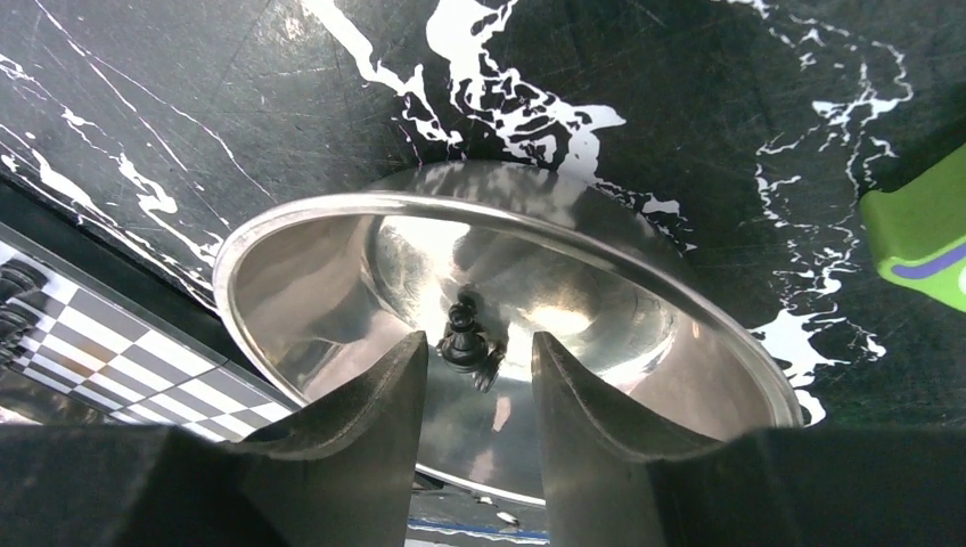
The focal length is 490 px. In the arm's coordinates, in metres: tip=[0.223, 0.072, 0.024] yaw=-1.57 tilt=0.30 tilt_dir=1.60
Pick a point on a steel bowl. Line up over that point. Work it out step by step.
Steel bowl: at (346, 268)
Where the gripper would land: (490, 311)
Offset right in the picture ~ -0.044 m
Offset up in the picture ~ 0.015 m
Picture right, in the arm's axes = (cos(yaw), sin(yaw)) = (cos(-1.57), sin(-1.57)) = (0.001, -1.000)
Picture up, in the arm's axes = (-sin(yaw), cos(yaw)) = (1.000, 0.001)
Move = offset right * picture right + offset up * picture up = -0.044 * (0.001, -1.000) + 0.015 * (1.000, 0.001) = (0.015, 0.044) m
Goal = tip + move = (0.223, 0.072) + (0.015, 0.044) = (0.238, 0.116) m
Distance to move = sqrt(0.015**2 + 0.044**2) = 0.046 m
Already lined up (within 0.02 m)? 0.046 >= 0.02, so no
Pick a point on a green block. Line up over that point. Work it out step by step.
Green block: at (914, 217)
Where the gripper would land: (490, 311)
Offset right in the picture ~ 0.078 m
Offset up in the picture ~ 0.070 m
Picture right, in the arm's axes = (cos(yaw), sin(yaw)) = (cos(-1.57), sin(-1.57)) = (0.001, -1.000)
Picture up, in the arm's axes = (-sin(yaw), cos(yaw)) = (1.000, 0.001)
Move = offset right * picture right + offset up * picture up = 0.078 * (0.001, -1.000) + 0.070 * (1.000, 0.001) = (0.070, -0.078) m
Goal = tip + move = (0.223, 0.072) + (0.070, -0.078) = (0.293, -0.006) m
Distance to move = sqrt(0.070**2 + (-0.078)**2) = 0.105 m
Already lined up (within 0.02 m)? 0.105 >= 0.02, so no
